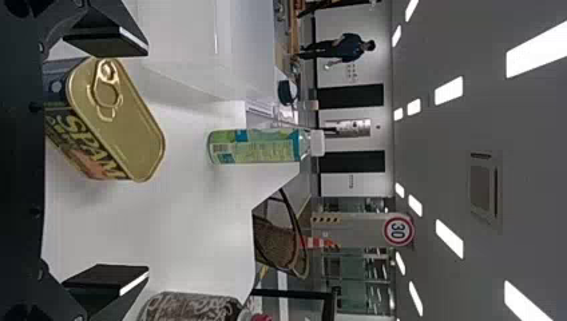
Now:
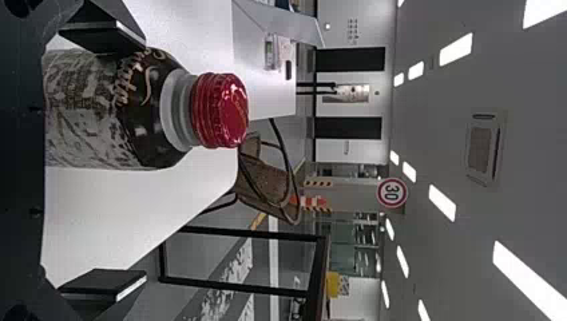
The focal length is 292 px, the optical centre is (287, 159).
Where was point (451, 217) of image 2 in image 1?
[459, 254]
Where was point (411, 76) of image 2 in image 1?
[409, 112]
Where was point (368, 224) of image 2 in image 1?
[378, 257]
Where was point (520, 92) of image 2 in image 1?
[512, 135]
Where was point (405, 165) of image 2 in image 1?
[411, 198]
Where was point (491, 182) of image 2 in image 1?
[494, 220]
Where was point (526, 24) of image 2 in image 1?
[509, 73]
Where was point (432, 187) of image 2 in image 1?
[439, 223]
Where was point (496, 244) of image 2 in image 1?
[506, 284]
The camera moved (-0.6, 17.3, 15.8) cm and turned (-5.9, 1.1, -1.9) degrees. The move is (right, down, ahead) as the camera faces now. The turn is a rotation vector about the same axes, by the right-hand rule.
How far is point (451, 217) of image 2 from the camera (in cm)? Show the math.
In image 1: (459, 254)
Lens distortion: small
With the camera's turn undone = (459, 254) rotated by (5.9, -1.1, 1.9) degrees = (444, 226)
Disparity in y = 226 - 217 = 9 px, too small to triangulate
Estimated depth ≈ 432.2 cm
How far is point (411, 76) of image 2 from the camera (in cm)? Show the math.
In image 1: (409, 112)
Lens distortion: small
With the camera's turn undone = (409, 112) rotated by (5.9, -1.1, 1.9) degrees = (407, 85)
Disparity in y = 85 - 76 = 9 px, too small to triangulate
Estimated depth ≈ 641.2 cm
